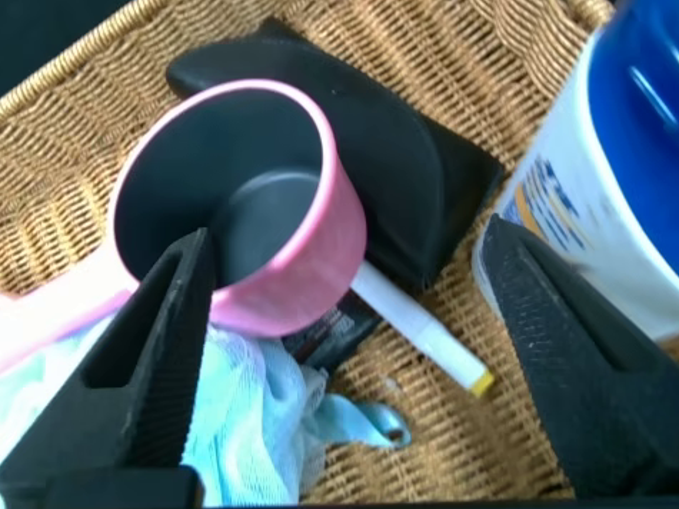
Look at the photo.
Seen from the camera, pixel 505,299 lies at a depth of 4.5 inches.
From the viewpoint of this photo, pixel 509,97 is 9.3 inches away.
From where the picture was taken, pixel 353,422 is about 8.0 inches away.
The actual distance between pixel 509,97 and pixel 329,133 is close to 5.1 inches.
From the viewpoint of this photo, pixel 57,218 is 11.4 inches away.
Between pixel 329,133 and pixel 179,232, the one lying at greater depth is pixel 179,232.
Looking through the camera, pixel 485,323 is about 8.7 inches away.
